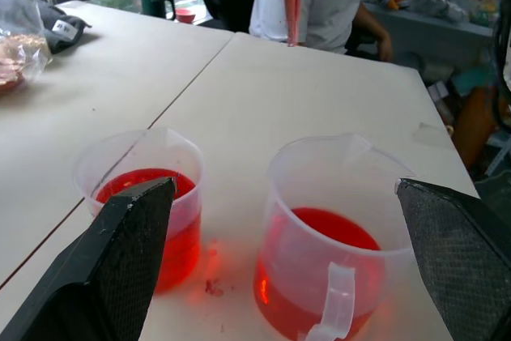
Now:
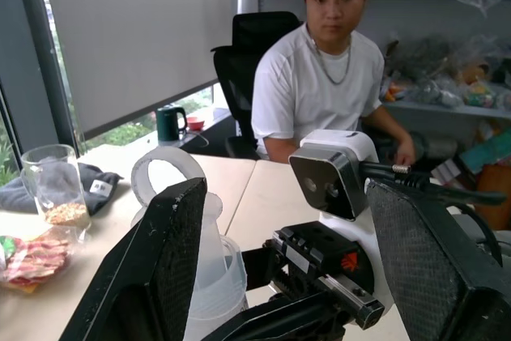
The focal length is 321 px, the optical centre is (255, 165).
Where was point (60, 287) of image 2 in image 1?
[13, 102]
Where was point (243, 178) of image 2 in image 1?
[218, 44]
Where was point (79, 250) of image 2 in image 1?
[37, 77]
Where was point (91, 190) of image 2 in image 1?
[54, 29]
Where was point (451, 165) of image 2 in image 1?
[441, 86]
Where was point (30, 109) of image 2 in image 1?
out of view
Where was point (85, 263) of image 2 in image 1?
[43, 88]
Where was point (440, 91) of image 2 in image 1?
[448, 3]
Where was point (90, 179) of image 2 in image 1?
[52, 19]
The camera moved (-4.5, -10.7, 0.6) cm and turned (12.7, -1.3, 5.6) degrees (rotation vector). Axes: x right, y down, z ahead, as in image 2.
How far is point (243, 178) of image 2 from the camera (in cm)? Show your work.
Same point in image 1: (218, 44)
Lens distortion: small
Corrected for the turn = (218, 44) rotated by (-12.7, 1.3, -5.6) degrees = (220, 124)
Disparity in y = 124 - 178 = -54 px
Pixels from centre = 124 - 165 = -41 px
Depth = (focal length · move down - pixels from centre · move ahead) / disparity = (321 · (-10.7) - (-41) · 0.6) / (-54) = (-3434.7 - (-24.6)) / (-54) = -3410.1 / (-54) = 63.1 cm
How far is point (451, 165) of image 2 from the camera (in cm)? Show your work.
Same point in image 1: (441, 86)
Lens distortion: small
Corrected for the turn = (441, 86) rotated by (-12.7, 1.3, -5.6) degrees = (439, 140)
Disparity in y = 140 - 165 = -25 px
Pixels from centre = 140 - 165 = -25 px
Depth = (focal length · move down - pixels from centre · move ahead) / disparity = (321 · (-10.7) - (-25) · 0.6) / (-25) = (-3434.7 - (-15)) / (-25) = -3419.7 / (-25) = 136.8 cm
